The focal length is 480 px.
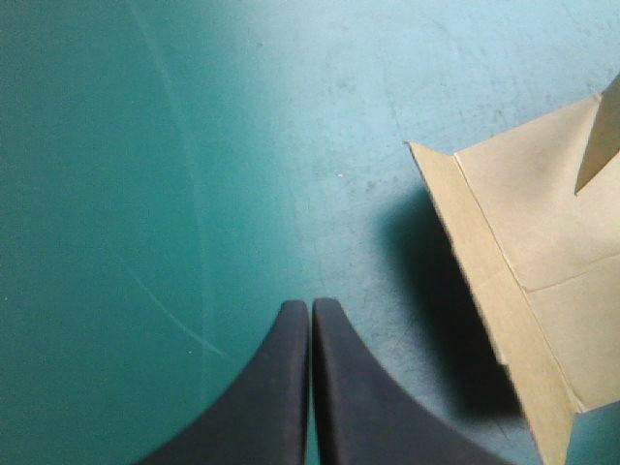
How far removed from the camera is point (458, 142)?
348mm

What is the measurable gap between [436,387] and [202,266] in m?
0.171

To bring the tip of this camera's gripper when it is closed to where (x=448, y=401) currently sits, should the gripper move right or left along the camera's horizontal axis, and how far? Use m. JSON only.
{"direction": "right", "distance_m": 0.088}

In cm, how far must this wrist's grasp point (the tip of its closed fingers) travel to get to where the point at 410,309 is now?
21.2

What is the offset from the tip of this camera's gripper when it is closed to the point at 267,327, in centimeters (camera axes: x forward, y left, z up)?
(19.6, 2.7, -4.7)

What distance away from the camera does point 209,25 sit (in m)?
0.378

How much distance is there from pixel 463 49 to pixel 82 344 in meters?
0.342

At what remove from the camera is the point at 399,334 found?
1.031ft

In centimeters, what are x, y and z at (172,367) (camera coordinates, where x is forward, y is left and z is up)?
(31.0, 8.6, -10.3)

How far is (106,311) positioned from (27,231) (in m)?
0.082

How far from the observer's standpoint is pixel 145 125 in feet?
1.167

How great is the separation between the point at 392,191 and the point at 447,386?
5.21 inches

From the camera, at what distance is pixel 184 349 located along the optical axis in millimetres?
313

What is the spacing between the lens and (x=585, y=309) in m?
0.310

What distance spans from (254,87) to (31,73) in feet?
0.560

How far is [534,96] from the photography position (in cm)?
35.6

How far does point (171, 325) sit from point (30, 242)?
0.381 ft

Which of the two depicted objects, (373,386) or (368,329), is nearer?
(373,386)

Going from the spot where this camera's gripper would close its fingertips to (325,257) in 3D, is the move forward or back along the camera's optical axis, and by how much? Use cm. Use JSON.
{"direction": "forward", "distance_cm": 20.8}

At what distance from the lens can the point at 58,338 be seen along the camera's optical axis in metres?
0.316

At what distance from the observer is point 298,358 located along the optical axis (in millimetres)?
88

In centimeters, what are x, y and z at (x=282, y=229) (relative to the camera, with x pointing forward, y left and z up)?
(33.3, 1.7, -1.4)

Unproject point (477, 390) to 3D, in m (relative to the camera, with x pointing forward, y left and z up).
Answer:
(0.305, -0.108, -0.115)

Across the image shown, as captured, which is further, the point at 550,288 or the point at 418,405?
the point at 550,288
